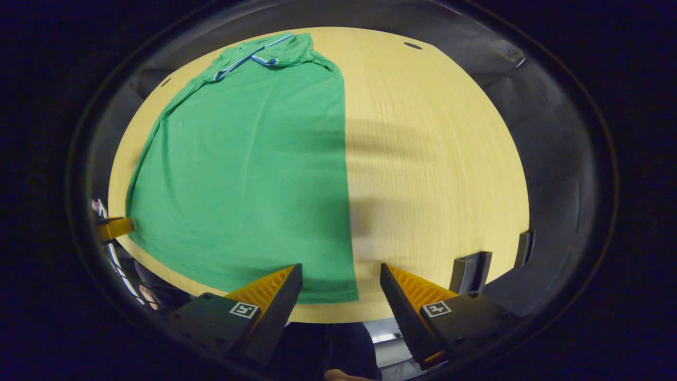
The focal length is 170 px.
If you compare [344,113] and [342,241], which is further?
[344,113]

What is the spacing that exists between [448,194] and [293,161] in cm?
15.9

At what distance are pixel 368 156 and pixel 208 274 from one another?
21.7cm

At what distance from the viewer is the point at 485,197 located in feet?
0.502

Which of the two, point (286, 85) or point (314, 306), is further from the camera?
point (286, 85)

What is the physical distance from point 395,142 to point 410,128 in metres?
0.031

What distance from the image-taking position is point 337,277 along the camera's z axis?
0.132 m

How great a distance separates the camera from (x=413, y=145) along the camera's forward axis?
0.520ft

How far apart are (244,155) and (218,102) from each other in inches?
4.89

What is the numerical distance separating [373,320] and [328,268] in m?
0.087

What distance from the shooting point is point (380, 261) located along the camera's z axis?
0.448 feet

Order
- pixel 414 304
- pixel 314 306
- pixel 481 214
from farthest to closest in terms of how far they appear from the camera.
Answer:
1. pixel 481 214
2. pixel 314 306
3. pixel 414 304

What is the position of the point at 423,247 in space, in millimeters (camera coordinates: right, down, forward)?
(79, 56, 140)

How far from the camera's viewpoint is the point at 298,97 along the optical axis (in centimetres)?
16.0

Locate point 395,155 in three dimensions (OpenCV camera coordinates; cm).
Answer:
(5.4, -4.4, 15.5)

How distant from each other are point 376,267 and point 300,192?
10.0 cm

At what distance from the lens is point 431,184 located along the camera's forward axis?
0.152m

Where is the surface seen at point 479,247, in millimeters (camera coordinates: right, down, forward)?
(168, 70, 141)

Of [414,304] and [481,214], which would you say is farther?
[481,214]

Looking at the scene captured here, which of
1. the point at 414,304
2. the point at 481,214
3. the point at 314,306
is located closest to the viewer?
the point at 414,304

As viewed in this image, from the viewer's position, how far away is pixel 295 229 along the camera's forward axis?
137 mm

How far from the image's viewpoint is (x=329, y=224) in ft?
0.458

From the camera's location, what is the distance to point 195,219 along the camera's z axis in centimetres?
12.8
